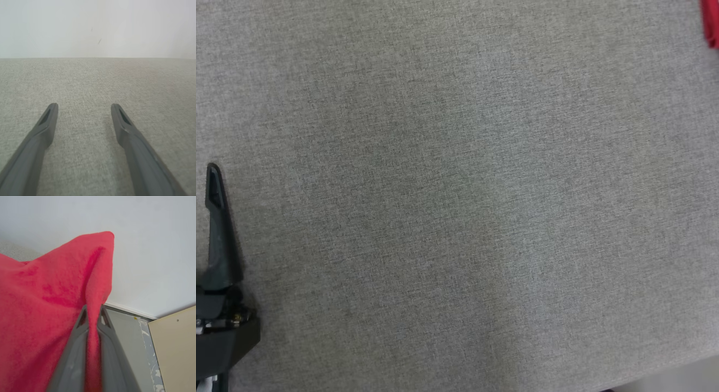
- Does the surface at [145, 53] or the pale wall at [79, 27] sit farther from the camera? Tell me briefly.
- The surface at [145, 53] lies farther out.
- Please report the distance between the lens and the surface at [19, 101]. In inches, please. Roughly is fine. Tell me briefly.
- The depth is 4 in.
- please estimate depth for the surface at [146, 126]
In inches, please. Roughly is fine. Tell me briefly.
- The surface at [146, 126] sits about 4 in away.
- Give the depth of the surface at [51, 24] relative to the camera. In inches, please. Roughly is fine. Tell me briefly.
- Around 15 in.
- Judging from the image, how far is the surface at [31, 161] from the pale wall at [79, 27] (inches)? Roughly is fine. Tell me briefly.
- It's about 17 in.
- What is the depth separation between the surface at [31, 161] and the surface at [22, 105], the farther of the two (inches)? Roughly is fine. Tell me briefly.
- The surface at [22, 105] sits 2 in further back.
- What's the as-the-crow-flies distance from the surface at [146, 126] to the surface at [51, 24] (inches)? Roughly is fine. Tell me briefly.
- About 16 in, straight-line.
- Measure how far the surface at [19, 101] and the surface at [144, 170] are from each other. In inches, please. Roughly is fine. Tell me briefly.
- roughly 4 in
